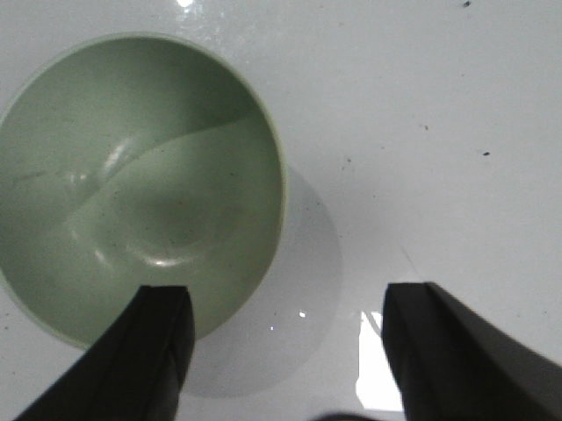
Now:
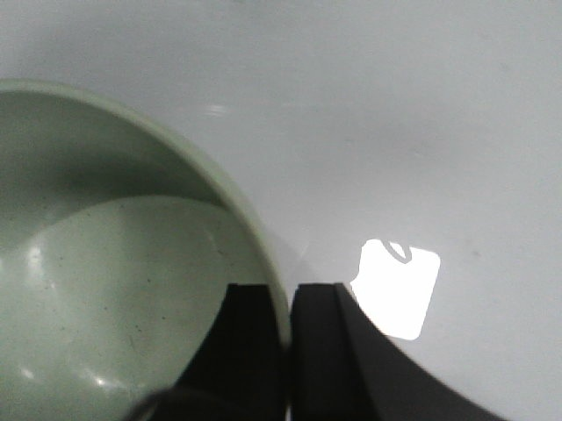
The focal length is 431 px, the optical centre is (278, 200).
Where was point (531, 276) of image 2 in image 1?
[387, 173]
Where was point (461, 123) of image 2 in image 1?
[299, 67]
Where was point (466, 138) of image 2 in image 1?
[306, 77]
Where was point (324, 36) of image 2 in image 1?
[184, 26]
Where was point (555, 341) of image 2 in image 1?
[425, 224]
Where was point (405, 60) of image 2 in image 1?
[246, 30]
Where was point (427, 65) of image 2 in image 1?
[263, 31]
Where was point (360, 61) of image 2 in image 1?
[214, 38]
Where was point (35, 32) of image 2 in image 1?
out of view
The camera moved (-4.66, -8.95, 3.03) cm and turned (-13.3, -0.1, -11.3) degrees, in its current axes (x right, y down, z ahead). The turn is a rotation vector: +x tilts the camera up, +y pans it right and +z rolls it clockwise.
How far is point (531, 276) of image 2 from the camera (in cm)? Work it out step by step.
Same point in image 1: (387, 173)
Lens distortion: small
Corrected for the turn = (387, 173) rotated by (13.3, 0.1, 11.3) degrees = (405, 93)
Parallax in y = 93 - 276 = -183 px
Pixels from centre = 93 - 200 = -107 px
Depth = (focal length * move down - pixels from centre * move ahead) / parallax = (431 * (-8.95) - (-107) * 3.03) / (-183) = (-3857.45 - (-324.21)) / (-183) = -3533.24 / (-183) = 19.3 cm
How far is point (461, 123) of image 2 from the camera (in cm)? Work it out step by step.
Same point in image 1: (299, 67)
Lens distortion: small
Corrected for the turn = (299, 67) rotated by (13.3, 0.1, 11.3) degrees = (341, -45)
Parallax in y = -45 - 123 = -168 px
Pixels from centre = -45 - 200 = -245 px
Depth = (focal length * move down - pixels from centre * move ahead) / parallax = (431 * (-8.95) - (-245) * 3.03) / (-168) = (-3857.45 - (-742.35)) / (-168) = -3115.1 / (-168) = 18.5 cm
